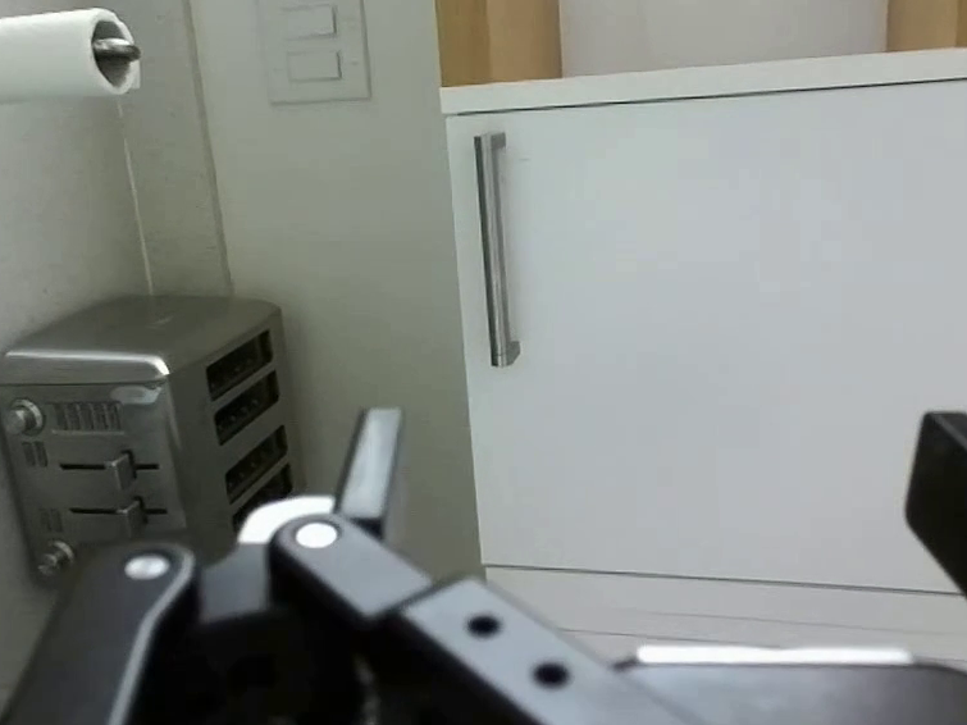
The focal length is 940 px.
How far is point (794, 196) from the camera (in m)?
0.63
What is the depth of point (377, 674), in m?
0.10
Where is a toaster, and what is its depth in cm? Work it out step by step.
Position in the image: (114, 437)
Opposite edges: (7, 459), (291, 398)
Apparent size = sqrt((291 - 7)**2 + (459 - 398)**2) = 290 px
True size ~ 28.8 cm
Depth = focal length * true size / apparent size = 940 * 28.8 / 290 = 93.4 cm
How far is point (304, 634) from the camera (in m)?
0.11
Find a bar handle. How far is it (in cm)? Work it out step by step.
Position in the image: (493, 249)
Opposite edges: (489, 132), (505, 366)
Apparent size = sqrt((505 - 489)**2 + (366 - 132)**2) = 235 px
True size ~ 17.1 cm
Depth = focal length * true size / apparent size = 940 * 17.1 / 235 = 68.4 cm
